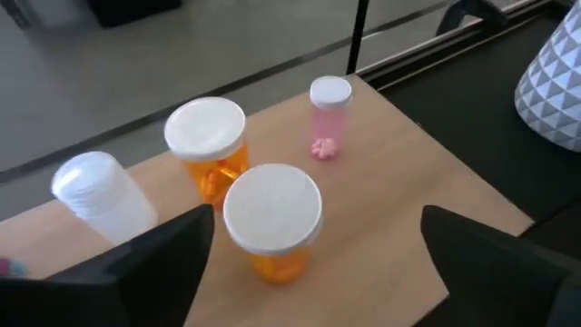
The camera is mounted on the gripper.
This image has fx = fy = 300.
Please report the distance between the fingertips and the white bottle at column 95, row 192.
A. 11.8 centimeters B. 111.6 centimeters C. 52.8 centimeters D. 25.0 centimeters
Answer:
A
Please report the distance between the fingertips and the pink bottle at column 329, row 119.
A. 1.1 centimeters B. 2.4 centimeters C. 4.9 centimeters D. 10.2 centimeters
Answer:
D
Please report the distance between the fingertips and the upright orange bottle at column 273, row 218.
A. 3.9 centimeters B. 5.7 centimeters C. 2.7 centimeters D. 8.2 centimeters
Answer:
C
